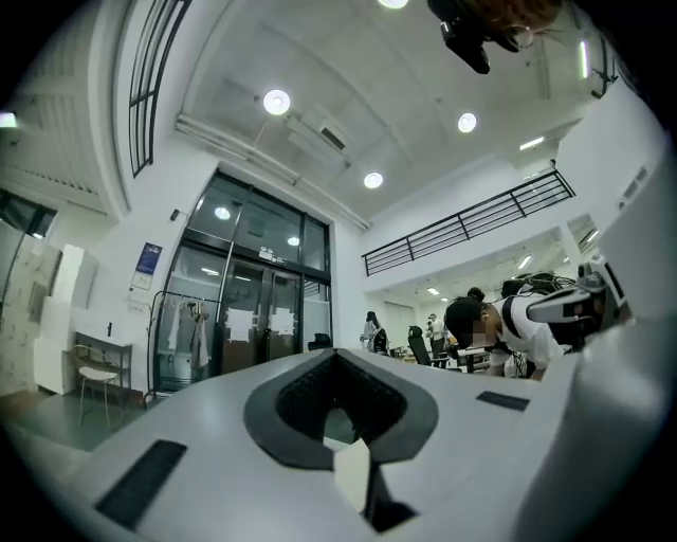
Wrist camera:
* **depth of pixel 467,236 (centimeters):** 305
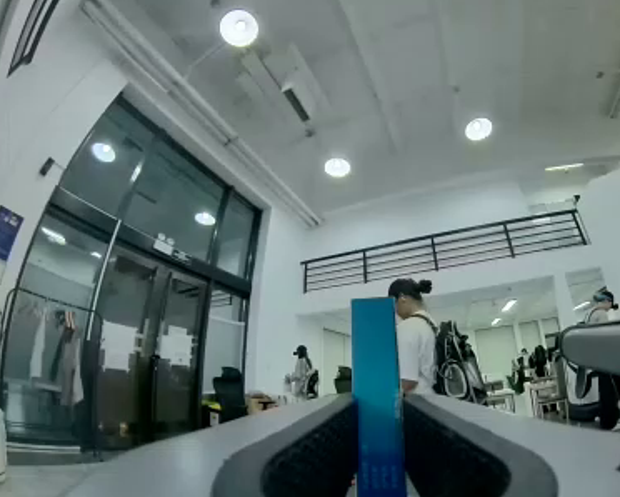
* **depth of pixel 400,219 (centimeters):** 521
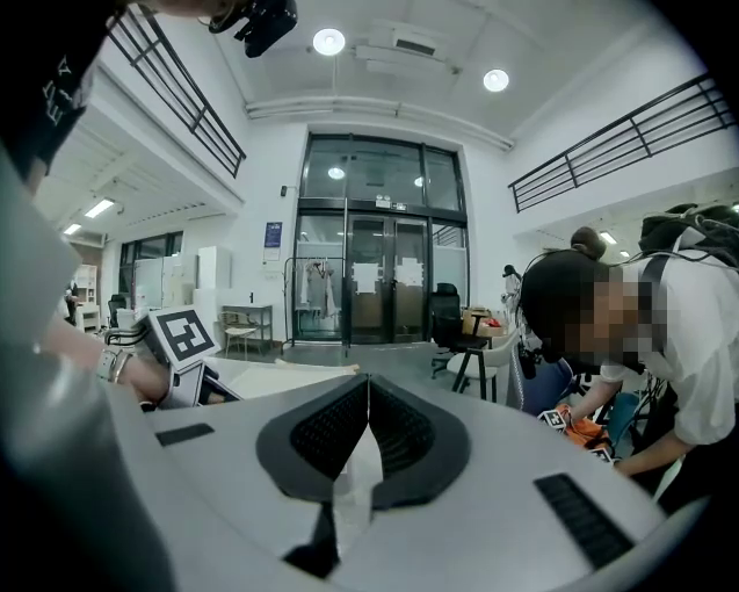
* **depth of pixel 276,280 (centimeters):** 267
